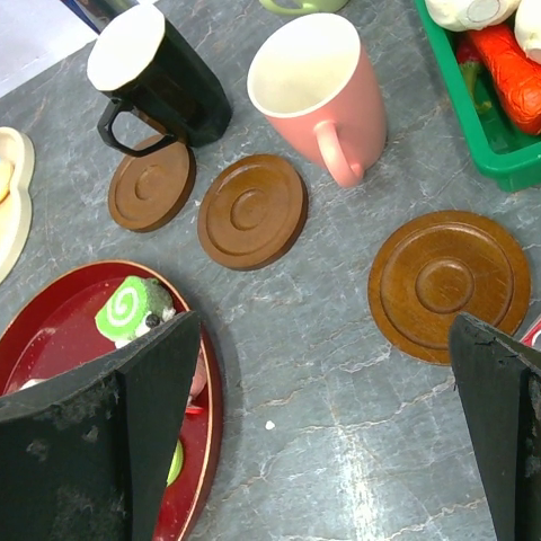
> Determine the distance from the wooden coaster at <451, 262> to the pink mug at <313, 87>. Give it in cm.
16.6 centimeters
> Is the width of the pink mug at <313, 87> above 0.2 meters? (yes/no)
no
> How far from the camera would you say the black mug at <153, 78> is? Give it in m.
0.355 meters
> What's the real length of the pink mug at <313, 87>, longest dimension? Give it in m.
0.114 meters
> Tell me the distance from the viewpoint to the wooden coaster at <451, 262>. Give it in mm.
308 millimeters
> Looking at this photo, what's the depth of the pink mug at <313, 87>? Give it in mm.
333 millimeters
